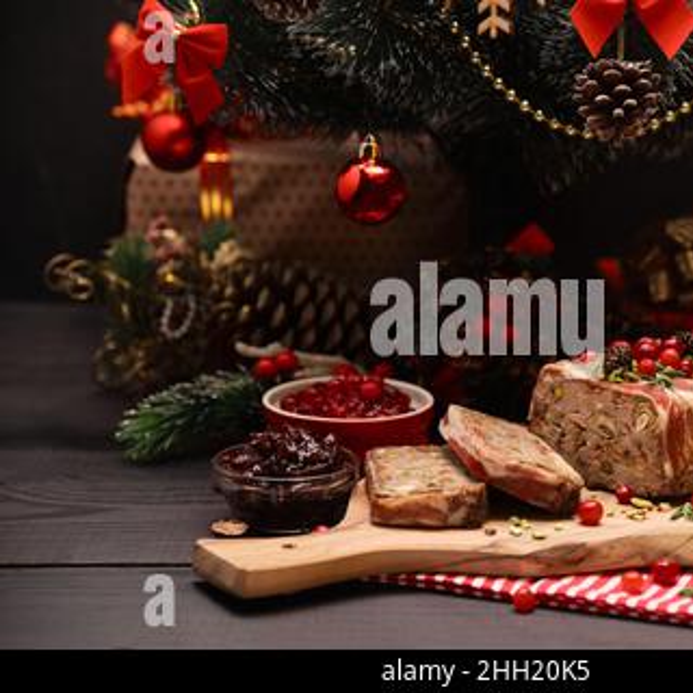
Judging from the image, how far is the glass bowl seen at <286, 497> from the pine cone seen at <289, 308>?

Approx. 0.30 metres

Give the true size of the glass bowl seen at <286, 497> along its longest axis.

Approx. 0.08 metres

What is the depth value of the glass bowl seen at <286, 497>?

Approx. 1.32 metres

